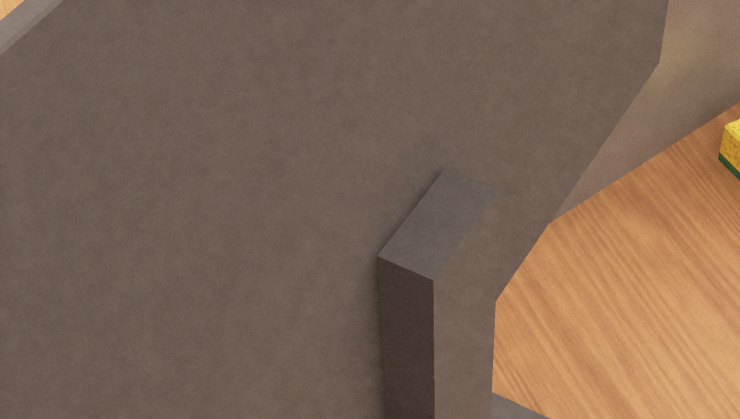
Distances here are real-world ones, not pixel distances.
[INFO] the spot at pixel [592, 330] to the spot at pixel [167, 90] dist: 54 cm
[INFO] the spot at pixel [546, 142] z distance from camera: 68 cm
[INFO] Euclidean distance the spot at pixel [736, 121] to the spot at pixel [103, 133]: 66 cm
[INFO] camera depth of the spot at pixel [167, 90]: 36 cm
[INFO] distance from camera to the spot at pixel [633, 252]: 90 cm
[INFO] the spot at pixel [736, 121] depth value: 93 cm
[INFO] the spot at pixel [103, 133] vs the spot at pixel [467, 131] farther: The spot at pixel [467, 131]
